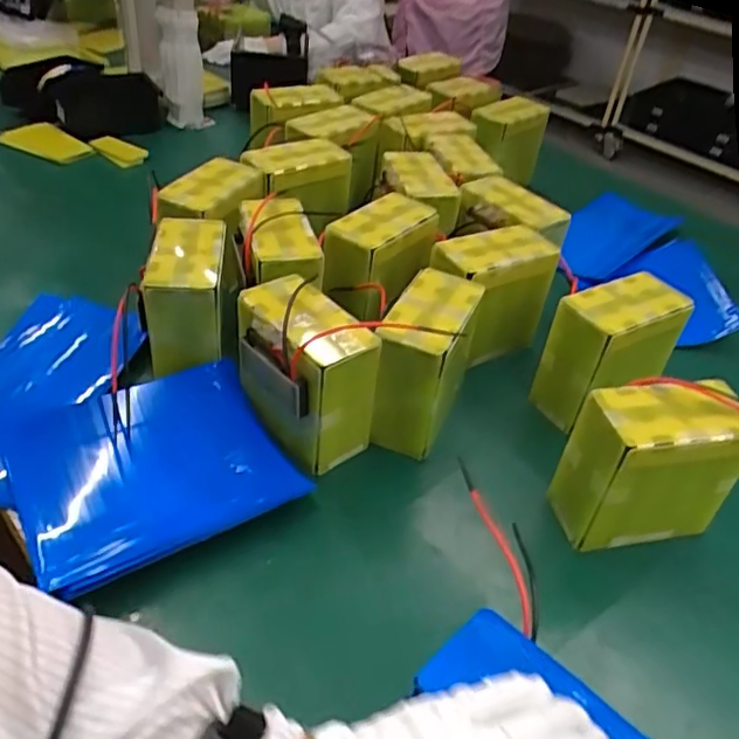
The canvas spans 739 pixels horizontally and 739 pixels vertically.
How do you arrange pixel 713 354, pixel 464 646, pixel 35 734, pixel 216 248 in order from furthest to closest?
pixel 713 354 > pixel 216 248 > pixel 464 646 > pixel 35 734

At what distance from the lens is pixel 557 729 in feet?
1.153

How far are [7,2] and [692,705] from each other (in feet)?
5.947

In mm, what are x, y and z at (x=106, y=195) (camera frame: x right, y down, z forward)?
(-435, -288, 1105)

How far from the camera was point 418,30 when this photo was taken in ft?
8.665

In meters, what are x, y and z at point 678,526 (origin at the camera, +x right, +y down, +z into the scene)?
(0.301, 0.153, 0.649)

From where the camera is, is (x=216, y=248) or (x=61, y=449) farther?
(x=216, y=248)

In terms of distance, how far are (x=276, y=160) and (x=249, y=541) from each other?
536 mm

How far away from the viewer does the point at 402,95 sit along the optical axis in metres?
1.219

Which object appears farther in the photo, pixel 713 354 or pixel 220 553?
pixel 713 354

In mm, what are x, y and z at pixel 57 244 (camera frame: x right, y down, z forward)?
(-503, -201, 1077)

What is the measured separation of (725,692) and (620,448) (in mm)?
199

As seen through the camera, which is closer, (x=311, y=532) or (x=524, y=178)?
(x=311, y=532)

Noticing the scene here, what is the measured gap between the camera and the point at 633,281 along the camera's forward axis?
749mm

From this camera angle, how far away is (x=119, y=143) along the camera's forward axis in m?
1.176

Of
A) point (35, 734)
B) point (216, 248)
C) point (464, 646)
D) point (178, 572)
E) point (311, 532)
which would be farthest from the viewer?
point (216, 248)

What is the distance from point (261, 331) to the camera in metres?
0.634

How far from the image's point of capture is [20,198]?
108.9 centimetres

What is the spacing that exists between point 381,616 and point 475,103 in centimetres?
97.7

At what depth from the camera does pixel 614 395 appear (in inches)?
23.26

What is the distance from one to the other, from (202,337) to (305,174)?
1.110ft

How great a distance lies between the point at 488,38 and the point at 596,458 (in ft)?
7.280

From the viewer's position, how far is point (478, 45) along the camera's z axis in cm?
240.4
